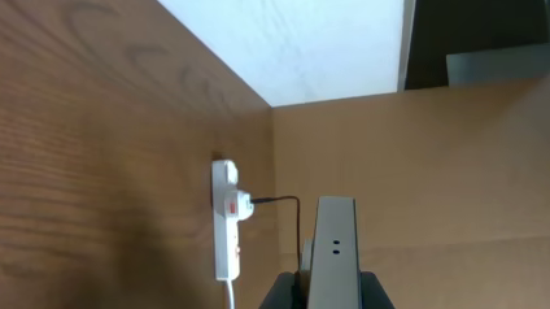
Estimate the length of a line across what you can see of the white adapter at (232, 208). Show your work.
Actual size ≈ 20.4 cm
Edge pixels: (230, 161), (236, 277)
Size in pixels = sqrt((236 - 230)^2 + (277 - 161)^2) = 116 px
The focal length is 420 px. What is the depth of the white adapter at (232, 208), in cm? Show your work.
Depth = focal length * actual size / size in pixels = 420 * 20.4 / 116 = 73.9 cm
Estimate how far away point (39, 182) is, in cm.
36.4
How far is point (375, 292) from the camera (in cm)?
8.1
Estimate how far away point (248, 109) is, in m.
1.000
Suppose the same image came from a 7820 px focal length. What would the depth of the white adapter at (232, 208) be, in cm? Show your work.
Depth = focal length * actual size / size in pixels = 7820 * 20.4 / 116 = 1375.2 cm
